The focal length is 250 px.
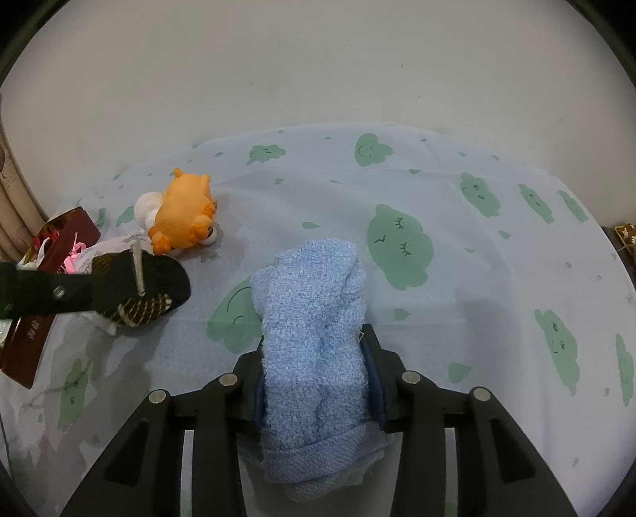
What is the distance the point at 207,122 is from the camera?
0.30m

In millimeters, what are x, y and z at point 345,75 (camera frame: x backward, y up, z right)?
(-242, 250, 37)

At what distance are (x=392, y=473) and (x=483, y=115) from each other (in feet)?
1.35

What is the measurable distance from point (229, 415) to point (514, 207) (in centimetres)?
28.1

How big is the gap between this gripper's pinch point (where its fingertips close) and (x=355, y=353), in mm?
38

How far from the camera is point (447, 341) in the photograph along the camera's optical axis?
0.12 metres

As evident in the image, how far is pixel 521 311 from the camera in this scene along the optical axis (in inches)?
4.64

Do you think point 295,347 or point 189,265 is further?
point 189,265

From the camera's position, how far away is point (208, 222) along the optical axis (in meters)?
0.16

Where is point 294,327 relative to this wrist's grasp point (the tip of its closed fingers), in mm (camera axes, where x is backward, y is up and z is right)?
(36, 15, -9)

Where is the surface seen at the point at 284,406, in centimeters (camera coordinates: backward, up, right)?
(-7.6, -4.7, -1.1)

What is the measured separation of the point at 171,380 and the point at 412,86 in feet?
1.28

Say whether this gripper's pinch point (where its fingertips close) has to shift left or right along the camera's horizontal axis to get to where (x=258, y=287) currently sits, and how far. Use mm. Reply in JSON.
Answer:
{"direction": "left", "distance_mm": 32}

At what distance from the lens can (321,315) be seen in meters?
0.10

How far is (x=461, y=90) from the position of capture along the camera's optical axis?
22.3cm

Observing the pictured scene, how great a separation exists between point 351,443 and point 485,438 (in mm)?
48

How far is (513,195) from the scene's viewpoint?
195mm

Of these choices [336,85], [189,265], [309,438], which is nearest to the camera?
[309,438]

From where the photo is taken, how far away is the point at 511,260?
145 mm

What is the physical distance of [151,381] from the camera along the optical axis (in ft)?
0.37

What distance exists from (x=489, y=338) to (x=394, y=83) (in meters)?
0.31

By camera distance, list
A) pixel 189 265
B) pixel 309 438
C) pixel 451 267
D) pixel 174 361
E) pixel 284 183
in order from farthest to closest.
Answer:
pixel 284 183 → pixel 189 265 → pixel 451 267 → pixel 174 361 → pixel 309 438

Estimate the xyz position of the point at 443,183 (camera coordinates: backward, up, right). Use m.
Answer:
(-0.207, 0.084, 0.123)

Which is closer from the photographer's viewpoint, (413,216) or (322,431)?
(322,431)

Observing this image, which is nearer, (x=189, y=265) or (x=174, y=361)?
(x=174, y=361)

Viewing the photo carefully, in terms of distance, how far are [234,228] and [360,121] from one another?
0.24 m

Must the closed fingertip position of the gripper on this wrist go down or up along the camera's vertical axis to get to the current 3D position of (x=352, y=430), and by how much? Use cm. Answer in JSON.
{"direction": "down", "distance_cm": 2.2}
